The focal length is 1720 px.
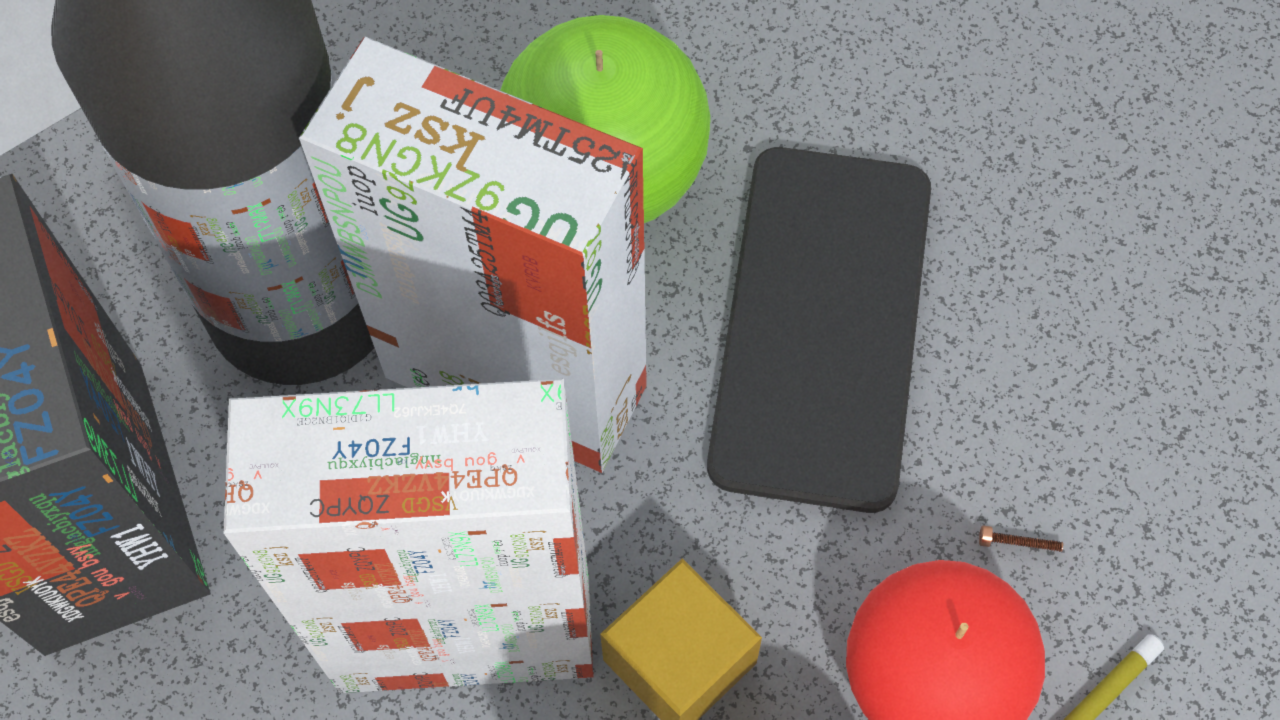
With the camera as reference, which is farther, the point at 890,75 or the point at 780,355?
the point at 890,75

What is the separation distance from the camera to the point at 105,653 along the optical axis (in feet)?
2.027

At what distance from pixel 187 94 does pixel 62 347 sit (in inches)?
3.40

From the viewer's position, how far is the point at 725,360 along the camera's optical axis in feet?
2.148

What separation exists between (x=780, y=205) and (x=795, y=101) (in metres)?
0.055

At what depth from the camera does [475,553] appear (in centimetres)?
47.5

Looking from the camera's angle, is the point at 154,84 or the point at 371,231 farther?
the point at 371,231

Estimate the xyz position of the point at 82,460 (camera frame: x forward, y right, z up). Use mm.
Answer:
(497, -161, -29)

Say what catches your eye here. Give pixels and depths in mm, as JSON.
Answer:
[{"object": "bolt", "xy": [1016, 540], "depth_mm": 627}, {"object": "box", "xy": [417, 531], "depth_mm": 456}]

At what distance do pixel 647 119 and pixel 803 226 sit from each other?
88mm

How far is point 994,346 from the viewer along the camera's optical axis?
66.4cm

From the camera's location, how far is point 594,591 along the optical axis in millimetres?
626

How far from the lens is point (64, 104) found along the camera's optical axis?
1.637 m

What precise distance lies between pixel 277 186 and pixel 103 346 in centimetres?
10.0

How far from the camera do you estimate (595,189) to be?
49.2 cm

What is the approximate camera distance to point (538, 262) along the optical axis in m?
0.502

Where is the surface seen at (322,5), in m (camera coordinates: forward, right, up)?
(0.733, -0.135, 0.151)
